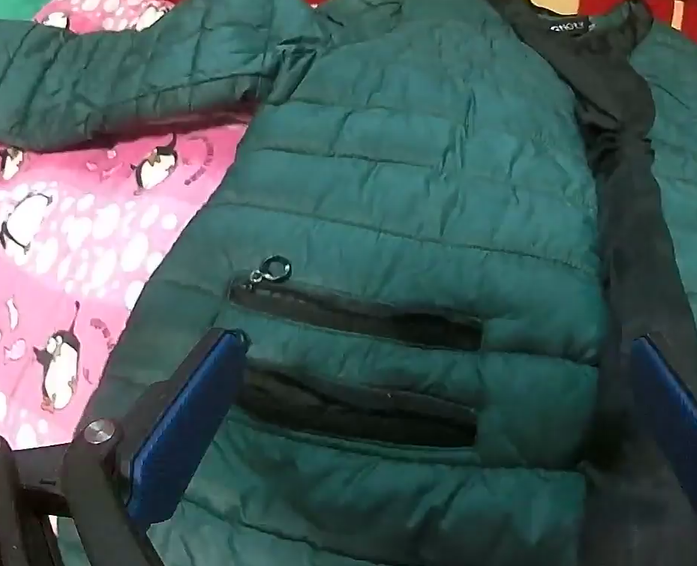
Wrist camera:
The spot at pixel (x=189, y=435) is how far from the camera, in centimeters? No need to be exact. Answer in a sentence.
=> Measured from the camera, the spot at pixel (x=189, y=435) is 9cm away.
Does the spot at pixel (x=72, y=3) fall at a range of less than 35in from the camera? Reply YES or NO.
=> YES.
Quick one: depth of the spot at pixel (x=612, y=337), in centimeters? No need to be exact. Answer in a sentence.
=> Measured from the camera, the spot at pixel (x=612, y=337) is 17cm away.
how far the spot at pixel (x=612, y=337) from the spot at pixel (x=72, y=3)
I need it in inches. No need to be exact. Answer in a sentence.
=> Taking depth into account, the spot at pixel (x=612, y=337) and the spot at pixel (x=72, y=3) are 23in apart.
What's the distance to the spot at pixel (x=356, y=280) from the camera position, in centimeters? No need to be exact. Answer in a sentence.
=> From the viewpoint of this photo, the spot at pixel (x=356, y=280) is 21cm away.
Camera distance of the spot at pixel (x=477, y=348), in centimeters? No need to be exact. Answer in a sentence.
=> The depth of the spot at pixel (x=477, y=348) is 18cm.
